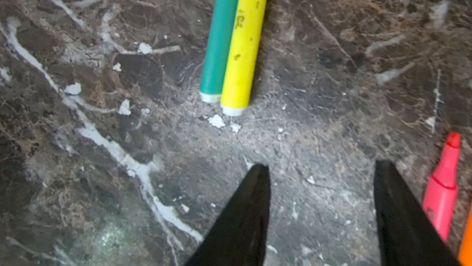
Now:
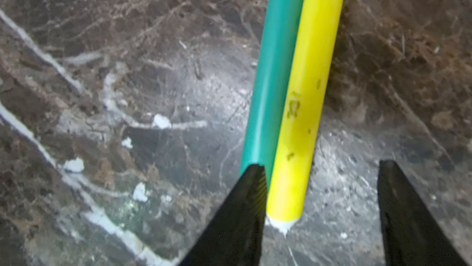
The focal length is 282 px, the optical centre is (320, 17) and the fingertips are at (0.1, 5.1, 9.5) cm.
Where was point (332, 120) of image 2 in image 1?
[271, 39]
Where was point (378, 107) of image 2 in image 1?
[303, 28]
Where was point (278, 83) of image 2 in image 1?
[230, 7]
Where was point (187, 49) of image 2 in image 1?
out of view
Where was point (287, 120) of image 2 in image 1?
[235, 31]
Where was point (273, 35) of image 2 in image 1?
out of view
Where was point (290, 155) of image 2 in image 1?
[237, 55]
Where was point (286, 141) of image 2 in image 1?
[234, 46]
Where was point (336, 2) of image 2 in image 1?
out of view
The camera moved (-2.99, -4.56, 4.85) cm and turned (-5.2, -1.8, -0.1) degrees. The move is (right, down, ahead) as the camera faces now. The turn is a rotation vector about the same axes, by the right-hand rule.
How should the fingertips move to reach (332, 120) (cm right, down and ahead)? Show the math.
In image 1: (271, 39)
Lens distortion: small
With the camera's turn undone = (271, 39) rotated by (5.2, 1.8, 0.1) degrees = (280, 13)
Parallax in y = 13 - 120 = -107 px
Pixels from centre = 13 - 17 = -4 px
Depth = (focal length * move down - pixels from centre * move ahead) / parallax = (282 * (-4.56) - (-4) * 4.85) / (-107) = (-1285.92 - (-19.4)) / (-107) = -1266.52 / (-107) = 11.8 cm
Right of the camera ~ 0.5 cm
Down from the camera ~ 4.0 cm
Offset = (right, down, depth) - fingertips = (0.5, 4.0, 11.8) - (0.1, 5.1, 9.5) = (0.4, -1.1, 2.3) cm
Would closing now pinch that exact spot? no
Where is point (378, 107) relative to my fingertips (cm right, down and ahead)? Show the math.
In image 1: (303, 28)
Lens distortion: small
With the camera's turn undone = (303, 28) rotated by (5.2, 1.8, 0.1) degrees = (312, 2)
Parallax in y = 2 - 107 = -105 px
Pixels from centre = 2 - 17 = -15 px
Depth = (focal length * move down - pixels from centre * move ahead) / parallax = (282 * (-4.56) - (-15) * 4.85) / (-105) = (-1285.92 - (-72.75)) / (-105) = -1213.17 / (-105) = 11.6 cm
Right of the camera ~ 2.3 cm
Down from the camera ~ 3.4 cm
Offset = (right, down, depth) - fingertips = (2.3, 3.4, 11.6) - (0.1, 5.1, 9.5) = (2.2, -1.7, 2.1) cm
Would closing now pinch that exact spot? no
